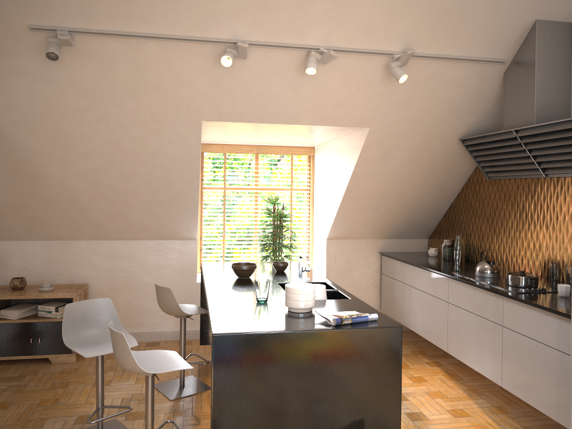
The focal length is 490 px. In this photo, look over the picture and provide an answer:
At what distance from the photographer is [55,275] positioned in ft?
16.8

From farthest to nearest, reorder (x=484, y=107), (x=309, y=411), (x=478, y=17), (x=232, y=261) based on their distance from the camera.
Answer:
(x=232, y=261), (x=484, y=107), (x=478, y=17), (x=309, y=411)

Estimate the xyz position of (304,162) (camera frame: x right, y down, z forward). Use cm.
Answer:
(23, -38, 622)

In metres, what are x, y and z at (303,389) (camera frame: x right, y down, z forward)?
(0.09, 1.00, 2.52)

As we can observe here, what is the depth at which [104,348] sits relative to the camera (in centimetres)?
311

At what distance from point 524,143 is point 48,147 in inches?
151

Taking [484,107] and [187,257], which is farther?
[187,257]

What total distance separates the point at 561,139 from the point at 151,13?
9.70ft

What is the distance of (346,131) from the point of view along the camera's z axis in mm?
4644

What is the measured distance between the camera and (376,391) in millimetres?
2591

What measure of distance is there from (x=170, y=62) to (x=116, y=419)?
2559 millimetres

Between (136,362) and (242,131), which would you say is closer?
(136,362)

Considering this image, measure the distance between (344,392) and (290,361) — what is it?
34 cm

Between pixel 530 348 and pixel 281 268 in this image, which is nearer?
pixel 530 348

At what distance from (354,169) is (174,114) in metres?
1.78

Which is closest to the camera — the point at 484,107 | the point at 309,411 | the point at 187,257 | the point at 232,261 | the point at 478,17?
the point at 309,411

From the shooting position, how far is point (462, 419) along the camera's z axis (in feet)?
11.7

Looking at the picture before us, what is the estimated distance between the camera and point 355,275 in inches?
226

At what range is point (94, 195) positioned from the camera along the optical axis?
183 inches

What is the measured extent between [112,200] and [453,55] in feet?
10.8

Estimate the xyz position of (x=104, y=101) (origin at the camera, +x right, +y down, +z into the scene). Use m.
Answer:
(-1.39, -0.70, 3.81)

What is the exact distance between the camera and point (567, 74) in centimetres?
371

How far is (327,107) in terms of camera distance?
13.5 feet
